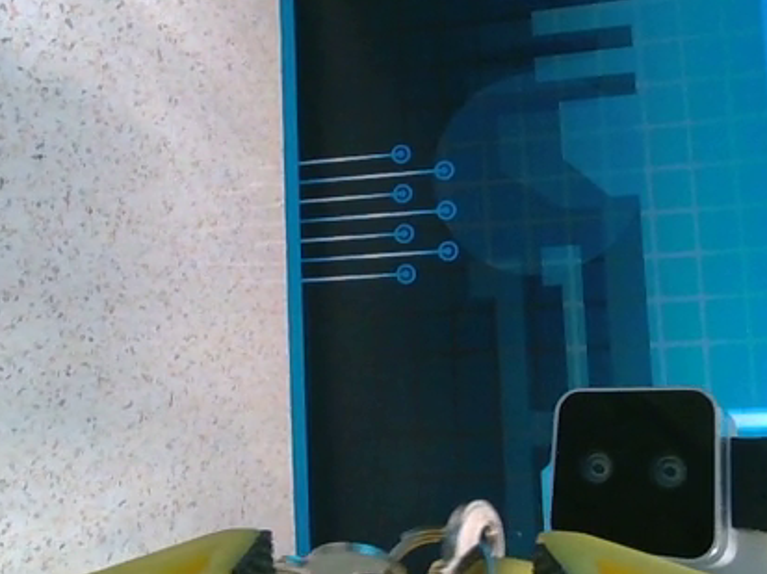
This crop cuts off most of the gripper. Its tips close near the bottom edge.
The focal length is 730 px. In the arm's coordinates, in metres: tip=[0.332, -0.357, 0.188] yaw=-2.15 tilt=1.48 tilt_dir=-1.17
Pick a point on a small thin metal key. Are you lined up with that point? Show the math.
Small thin metal key: at (331, 571)
Spot straight below the gripper: (399, 567)
Error right in the picture ≈ 0.008 m (measured in the arm's xy plane; from this camera angle, the point appears left of the landing spot)
Error up in the picture ≈ 0.001 m
Picture right, in the arm's axes = (cos(yaw), sin(yaw)) = (cos(-2.15), sin(-2.15)) = (-0.547, -0.837)
Picture up, in the arm's axes = (-sin(yaw), cos(yaw)) = (0.837, -0.547)
Move = error right × picture right + error up × picture up = 0.008 × (-0.547, -0.837) + 0.001 × (0.837, -0.547) = (-0.004, -0.007) m
Goal = tip + move = (0.332, -0.357) + (-0.004, -0.007) = (0.328, -0.364) m
Distance to move = √((-0.004)² + (-0.007)²) = 0.008 m
Lined up (within 0.02 m)? 0.008 < 0.02, so yes
